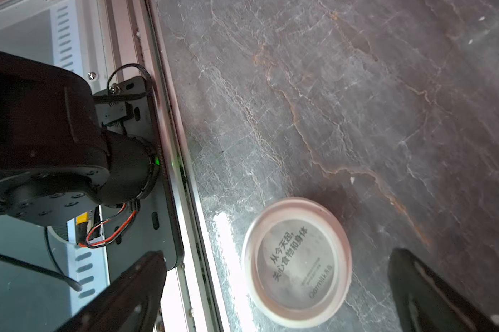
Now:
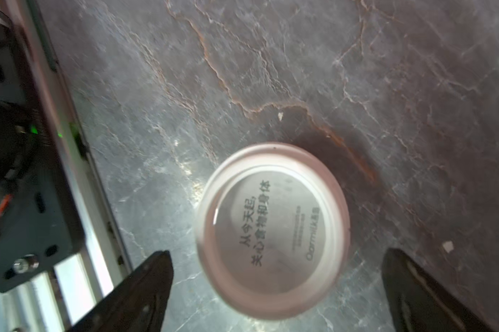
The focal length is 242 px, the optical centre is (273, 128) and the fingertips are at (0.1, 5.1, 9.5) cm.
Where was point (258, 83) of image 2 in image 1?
[336, 150]
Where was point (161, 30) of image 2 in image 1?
[260, 96]
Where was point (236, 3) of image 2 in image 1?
[322, 84]
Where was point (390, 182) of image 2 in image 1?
[444, 251]
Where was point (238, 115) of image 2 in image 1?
[317, 173]
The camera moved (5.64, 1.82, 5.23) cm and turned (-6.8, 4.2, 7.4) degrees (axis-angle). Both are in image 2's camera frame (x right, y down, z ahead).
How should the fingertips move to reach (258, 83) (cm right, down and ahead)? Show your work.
In image 1: (336, 150)
Lens distortion: small
Corrected for the turn = (336, 150) rotated by (6.8, -4.2, -7.4) degrees = (318, 114)
Parallax in x = 318 - 258 = 60 px
Pixels from centre = 318 - 273 = 45 px
Depth = (focal length · move right - pixels from centre · move ahead) / parallax = (242 · 5.64 - 45 · 5.23) / 60 = (1364.88 - 235.35) / 60 = 1129.53 / 60 = 18.8 cm
Right of the camera ≈ -1.1 cm
Down from the camera ≈ -3.3 cm
From the fingertips = (right, down, depth) - fingertips = (-1.1, -3.3, 18.8) - (0.1, 5.1, 9.5) = (-1.2, -8.4, 9.3) cm
Is that point where the fingertips would close? no
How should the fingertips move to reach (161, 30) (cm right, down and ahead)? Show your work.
In image 1: (260, 96)
Lens distortion: small
Corrected for the turn = (260, 96) rotated by (6.8, -4.2, -7.4) degrees = (236, 69)
Parallax in x = 236 - 161 = 75 px
Pixels from centre = 236 - 273 = -37 px
Depth = (focal length · move right - pixels from centre · move ahead) / parallax = (242 · 5.64 - (-37) · 5.23) / 75 = (1364.88 - (-193.51)) / 75 = 1558.39 / 75 = 20.8 cm
Right of the camera ≈ -9.6 cm
Down from the camera ≈ -7.9 cm
From the fingertips = (right, down, depth) - fingertips = (-9.6, -7.9, 20.8) - (0.1, 5.1, 9.5) = (-9.7, -13.0, 11.3) cm
Is that point where the fingertips would close? no
